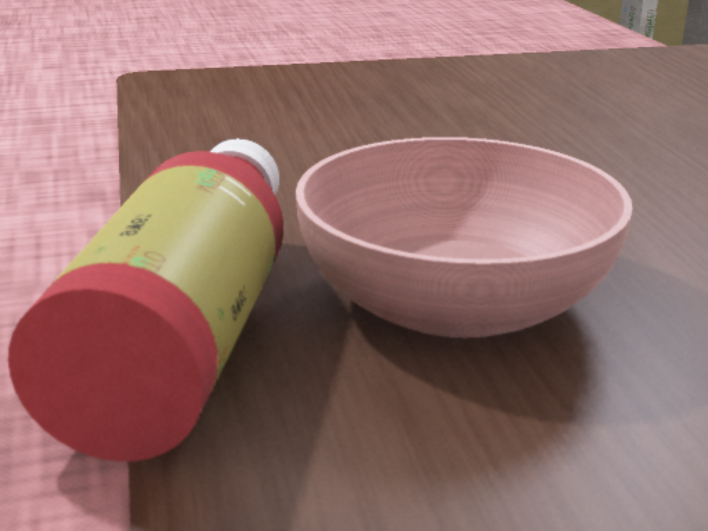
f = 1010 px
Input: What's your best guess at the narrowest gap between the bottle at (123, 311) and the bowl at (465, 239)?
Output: 0.6 cm.
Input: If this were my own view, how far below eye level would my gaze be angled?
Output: 26°.
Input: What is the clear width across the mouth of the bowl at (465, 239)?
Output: 10.6 cm.
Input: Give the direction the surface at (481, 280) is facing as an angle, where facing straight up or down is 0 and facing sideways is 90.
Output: 85°.
